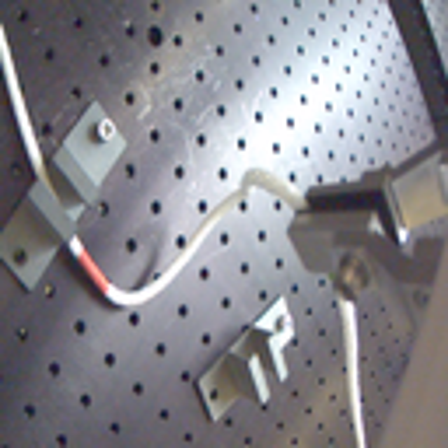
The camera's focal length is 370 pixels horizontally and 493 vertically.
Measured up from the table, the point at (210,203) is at 0 millimeters.
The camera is 216 millimeters above the table.
